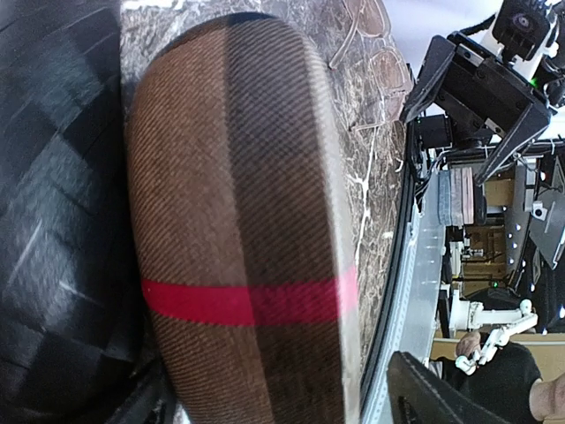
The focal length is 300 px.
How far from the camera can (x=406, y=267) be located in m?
0.409

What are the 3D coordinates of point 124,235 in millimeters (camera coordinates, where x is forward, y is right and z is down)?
(103, -56, 8)

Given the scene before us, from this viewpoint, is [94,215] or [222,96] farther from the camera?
[94,215]

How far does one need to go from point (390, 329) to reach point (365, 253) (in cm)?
14.2

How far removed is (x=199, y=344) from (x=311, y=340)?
30 mm

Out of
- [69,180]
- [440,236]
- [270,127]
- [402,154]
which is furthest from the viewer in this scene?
[440,236]

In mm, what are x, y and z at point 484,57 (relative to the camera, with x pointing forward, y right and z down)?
(183, 170, -126)

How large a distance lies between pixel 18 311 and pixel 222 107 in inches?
3.48

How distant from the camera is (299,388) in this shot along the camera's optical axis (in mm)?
65

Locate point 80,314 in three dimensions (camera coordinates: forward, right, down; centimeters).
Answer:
(8.6, -6.7, 3.5)

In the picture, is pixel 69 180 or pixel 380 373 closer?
pixel 69 180

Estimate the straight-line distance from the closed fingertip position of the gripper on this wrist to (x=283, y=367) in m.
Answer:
0.032

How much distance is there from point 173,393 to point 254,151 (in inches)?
3.50

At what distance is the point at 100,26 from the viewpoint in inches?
3.56

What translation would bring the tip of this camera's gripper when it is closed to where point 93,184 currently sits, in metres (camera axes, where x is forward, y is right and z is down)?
(0.001, -0.066, -0.064)

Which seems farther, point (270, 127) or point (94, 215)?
point (94, 215)

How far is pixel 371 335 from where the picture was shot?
0.993 feet

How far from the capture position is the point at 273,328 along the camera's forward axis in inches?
2.55

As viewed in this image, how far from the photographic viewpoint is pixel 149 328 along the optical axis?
108mm

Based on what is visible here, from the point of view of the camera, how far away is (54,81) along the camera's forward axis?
0.259 feet

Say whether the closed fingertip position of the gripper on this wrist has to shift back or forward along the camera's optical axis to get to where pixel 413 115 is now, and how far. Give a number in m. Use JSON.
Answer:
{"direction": "forward", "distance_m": 0.110}

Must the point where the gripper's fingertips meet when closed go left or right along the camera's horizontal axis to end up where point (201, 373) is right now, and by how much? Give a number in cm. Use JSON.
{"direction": "left", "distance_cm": 2.2}

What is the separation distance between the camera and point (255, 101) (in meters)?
0.061

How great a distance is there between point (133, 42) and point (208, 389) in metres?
0.130

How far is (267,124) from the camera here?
0.061 m

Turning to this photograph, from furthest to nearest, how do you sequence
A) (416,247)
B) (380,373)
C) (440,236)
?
(440,236)
(416,247)
(380,373)

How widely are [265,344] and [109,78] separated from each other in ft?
0.350
